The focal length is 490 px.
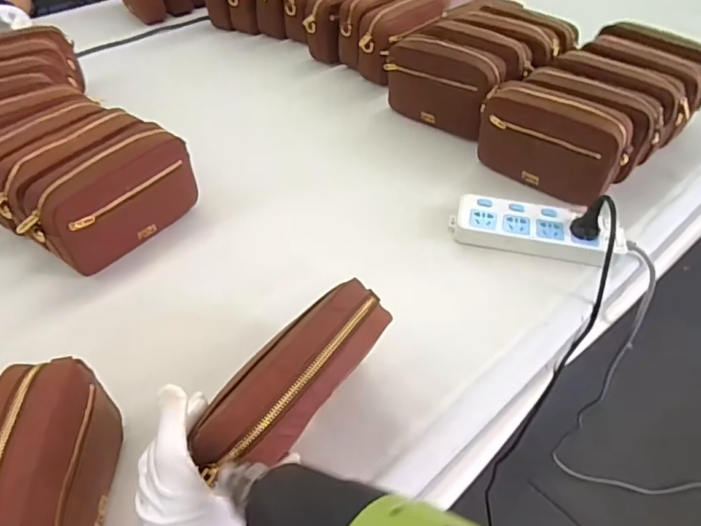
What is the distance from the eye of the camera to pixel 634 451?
1316 millimetres

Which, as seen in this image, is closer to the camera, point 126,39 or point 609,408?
point 126,39

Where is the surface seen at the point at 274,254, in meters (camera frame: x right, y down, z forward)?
(-0.098, -0.011, 0.635)

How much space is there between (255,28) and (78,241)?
711 millimetres

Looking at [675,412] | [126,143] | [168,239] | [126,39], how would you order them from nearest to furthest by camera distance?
1. [126,143]
2. [168,239]
3. [126,39]
4. [675,412]

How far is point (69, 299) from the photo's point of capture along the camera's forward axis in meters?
0.614

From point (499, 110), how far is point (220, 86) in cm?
53.2

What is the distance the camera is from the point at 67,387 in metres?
0.369

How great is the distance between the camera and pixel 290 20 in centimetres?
101.6

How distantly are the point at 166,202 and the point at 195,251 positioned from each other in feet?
0.235

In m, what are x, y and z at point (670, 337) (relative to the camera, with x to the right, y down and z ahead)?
(0.872, 0.202, 1.335)

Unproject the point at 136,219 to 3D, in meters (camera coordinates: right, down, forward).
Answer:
(-0.265, -0.054, 0.609)

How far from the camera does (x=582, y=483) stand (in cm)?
112.3

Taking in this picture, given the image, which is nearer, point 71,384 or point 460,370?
point 71,384

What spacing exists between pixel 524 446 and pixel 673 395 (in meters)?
0.456

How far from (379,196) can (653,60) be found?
44.5cm

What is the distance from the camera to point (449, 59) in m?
0.730

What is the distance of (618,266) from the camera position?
591mm

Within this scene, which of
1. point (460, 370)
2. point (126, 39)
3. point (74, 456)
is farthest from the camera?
point (126, 39)

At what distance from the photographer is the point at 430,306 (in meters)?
0.572

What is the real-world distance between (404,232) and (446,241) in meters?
0.056

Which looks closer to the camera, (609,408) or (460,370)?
(460,370)

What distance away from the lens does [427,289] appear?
1.935 feet
